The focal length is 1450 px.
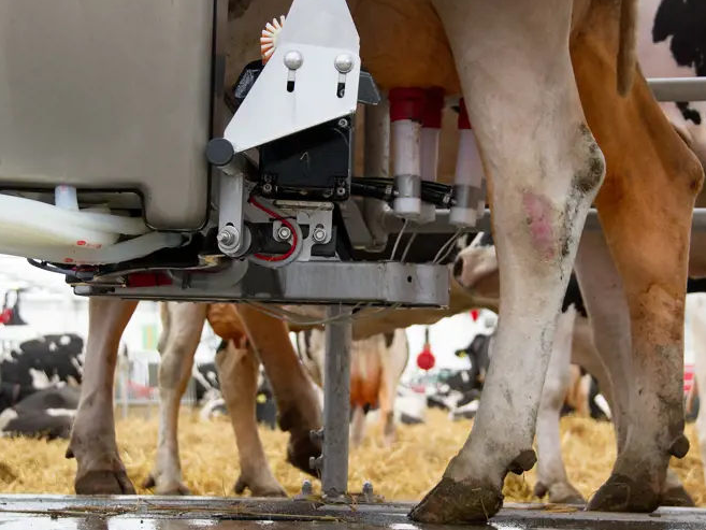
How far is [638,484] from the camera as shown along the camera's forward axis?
3664 millimetres

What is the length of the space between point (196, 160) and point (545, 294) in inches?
34.8

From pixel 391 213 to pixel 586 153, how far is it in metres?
0.48

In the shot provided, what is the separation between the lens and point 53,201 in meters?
2.59

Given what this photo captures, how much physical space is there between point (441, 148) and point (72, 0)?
282 centimetres

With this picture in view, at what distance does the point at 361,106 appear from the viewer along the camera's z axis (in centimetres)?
417

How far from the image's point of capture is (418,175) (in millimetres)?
3300

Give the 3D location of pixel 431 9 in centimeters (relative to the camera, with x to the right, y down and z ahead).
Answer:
(18, -59, 335)

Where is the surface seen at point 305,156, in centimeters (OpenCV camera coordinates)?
(-9, -20, 263)

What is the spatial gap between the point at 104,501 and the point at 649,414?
1434 millimetres

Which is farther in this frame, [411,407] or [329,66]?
[411,407]

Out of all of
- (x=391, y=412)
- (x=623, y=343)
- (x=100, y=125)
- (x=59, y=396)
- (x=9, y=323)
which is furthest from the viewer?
(x=9, y=323)

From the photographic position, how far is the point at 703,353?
31.0 feet

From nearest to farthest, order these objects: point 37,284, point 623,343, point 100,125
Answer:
1. point 100,125
2. point 623,343
3. point 37,284

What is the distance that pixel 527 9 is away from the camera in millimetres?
2991

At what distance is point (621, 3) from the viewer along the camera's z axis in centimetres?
364

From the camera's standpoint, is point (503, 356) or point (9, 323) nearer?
point (503, 356)

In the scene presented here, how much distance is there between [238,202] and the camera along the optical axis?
8.63 feet

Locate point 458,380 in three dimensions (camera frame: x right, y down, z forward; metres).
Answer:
(1.78, 1.94, 24.39)

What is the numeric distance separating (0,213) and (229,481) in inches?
175

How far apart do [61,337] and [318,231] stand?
10.4 m

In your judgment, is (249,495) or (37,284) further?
(37,284)

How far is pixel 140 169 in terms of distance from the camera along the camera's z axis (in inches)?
98.9
